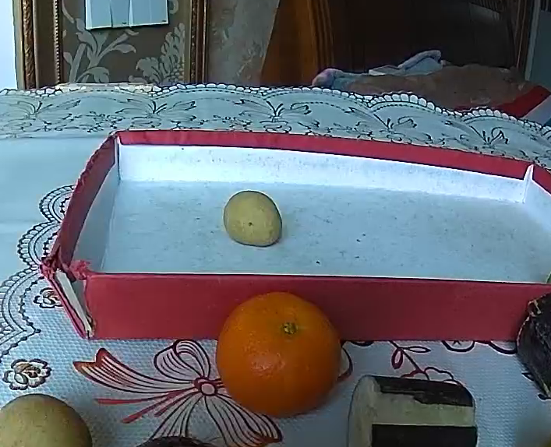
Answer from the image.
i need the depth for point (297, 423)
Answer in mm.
~195 mm.
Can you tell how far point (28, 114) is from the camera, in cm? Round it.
~54 cm.
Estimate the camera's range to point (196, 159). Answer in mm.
~386 mm.
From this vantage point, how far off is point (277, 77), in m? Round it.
~1.33 m.
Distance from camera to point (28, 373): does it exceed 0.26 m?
No.
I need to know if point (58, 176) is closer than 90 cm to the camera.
Yes.
